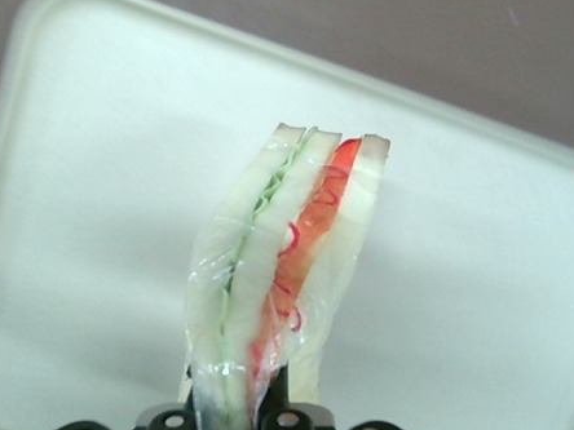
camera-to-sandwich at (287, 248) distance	14.6 centimetres
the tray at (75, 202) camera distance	26.8 centimetres
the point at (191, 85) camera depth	26.5 centimetres
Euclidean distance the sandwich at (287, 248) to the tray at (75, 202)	16.8 centimetres
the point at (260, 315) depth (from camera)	13.4 centimetres
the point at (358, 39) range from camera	27.0 centimetres
